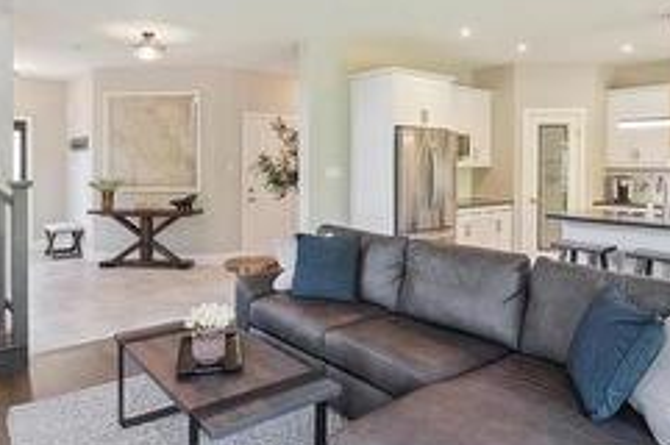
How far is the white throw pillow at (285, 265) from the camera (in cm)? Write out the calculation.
Opposite edges: (289, 235), (283, 291)
Real size ≈ 39.0 cm
Size in pixels = √((289 − 283)² + (291 − 235)²) = 56 px
Focal length ≈ 560 px
Depth = focal length × real size / size in pixels = 560 × 39.0 / 56 = 390.0 cm
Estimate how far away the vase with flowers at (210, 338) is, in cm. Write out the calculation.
Opposite edges: (209, 302), (209, 367)
Real size ≈ 28.4 cm
Size in pixels = 367 − 302 = 65 px
Depth = focal length × real size / size in pixels = 560 × 28.4 / 65 = 244.7 cm
